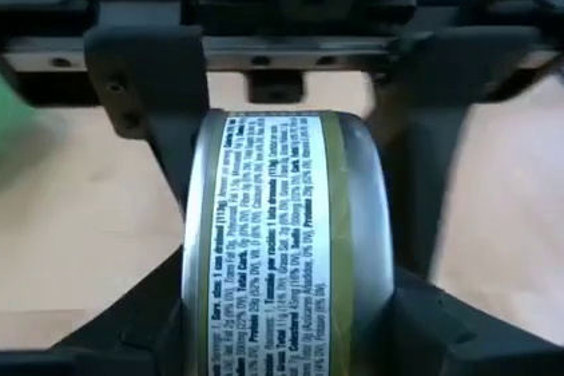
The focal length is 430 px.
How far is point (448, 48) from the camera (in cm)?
11.4
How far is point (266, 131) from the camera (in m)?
0.09
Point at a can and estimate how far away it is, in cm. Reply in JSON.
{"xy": [289, 257], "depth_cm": 7.6}
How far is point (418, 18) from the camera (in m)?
0.12
